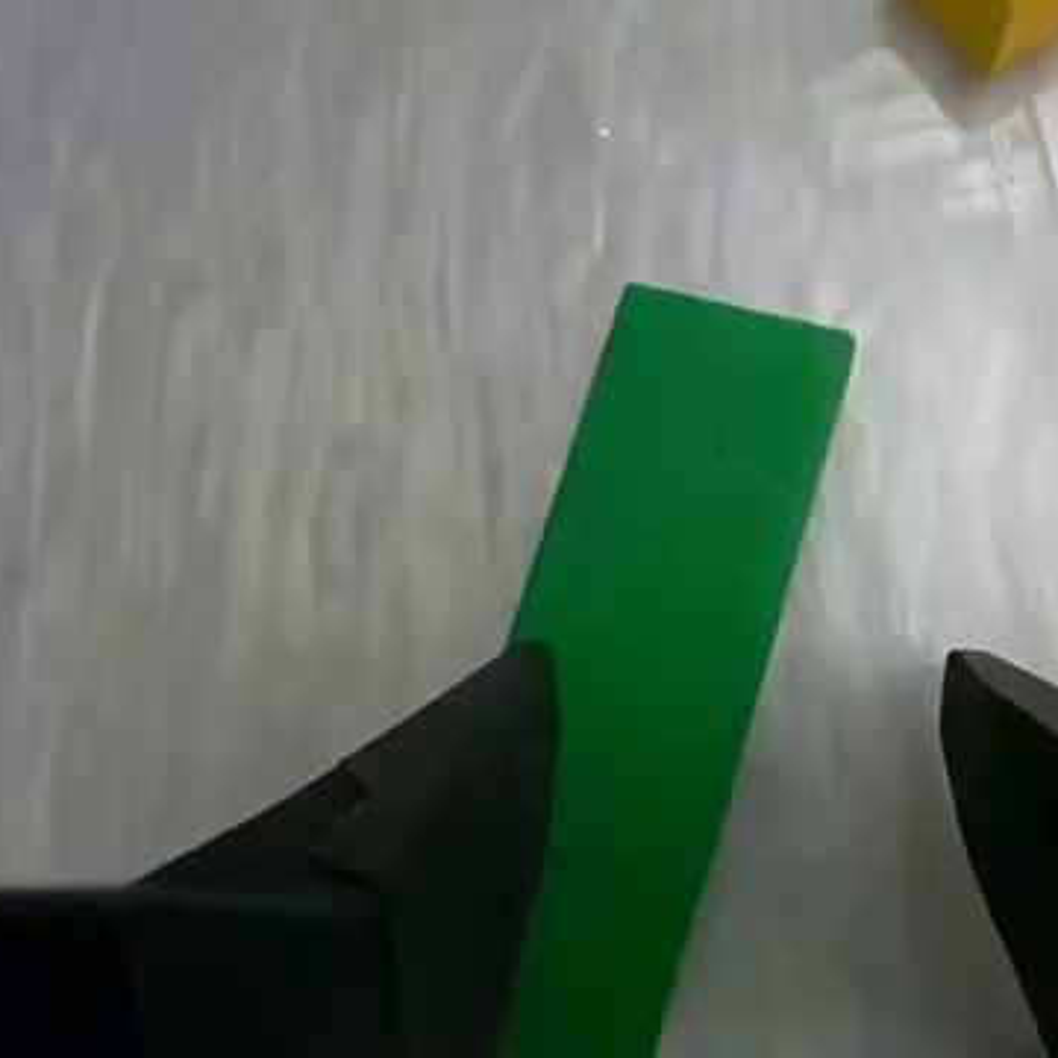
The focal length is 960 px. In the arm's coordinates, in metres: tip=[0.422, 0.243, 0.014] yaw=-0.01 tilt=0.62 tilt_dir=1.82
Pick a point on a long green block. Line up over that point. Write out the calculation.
Long green block: pixel (674, 559)
Where the gripper would land: (753, 691)
Error right in the picture: about -0.009 m
Error up in the picture: about 0.015 m
Picture right, in the arm's axes = (cos(yaw), sin(yaw)) = (cos(-0.01), sin(-0.01)) = (1.000, -0.010)
Picture up, in the arm's axes = (-sin(yaw), cos(yaw)) = (0.010, 1.000)
Move = error right * picture right + error up * picture up = -0.009 * (1.000, -0.010) + 0.015 * (0.010, 1.000) = (-0.009, 0.015) m
Target = tip + move = (0.422, 0.243) + (-0.009, 0.015) = (0.413, 0.258) m
Distance to move = sqrt((-0.009)^2 + 0.015^2) = 0.017 m
Lined up already (within 0.02 m)? 0.017 < 0.02, so yes
